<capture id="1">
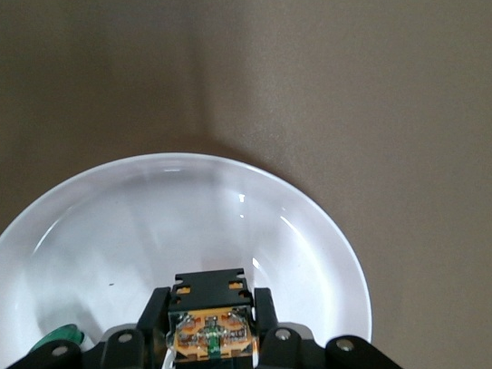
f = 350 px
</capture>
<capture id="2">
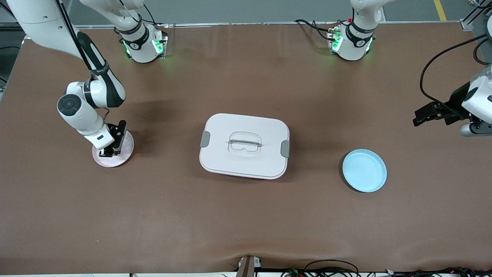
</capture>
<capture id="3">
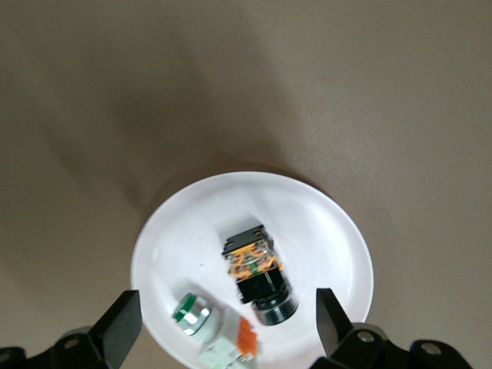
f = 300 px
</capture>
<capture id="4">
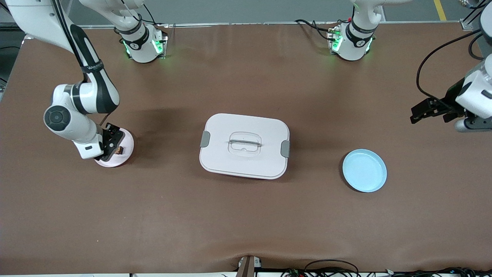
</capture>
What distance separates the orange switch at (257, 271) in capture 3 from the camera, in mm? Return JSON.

{"answer_mm": 207}

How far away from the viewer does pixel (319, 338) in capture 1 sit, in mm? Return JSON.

{"answer_mm": 181}

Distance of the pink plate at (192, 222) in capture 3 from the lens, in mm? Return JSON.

{"answer_mm": 226}

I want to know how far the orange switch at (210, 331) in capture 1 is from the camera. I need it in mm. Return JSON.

{"answer_mm": 132}

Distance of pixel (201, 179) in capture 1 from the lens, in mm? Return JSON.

{"answer_mm": 153}

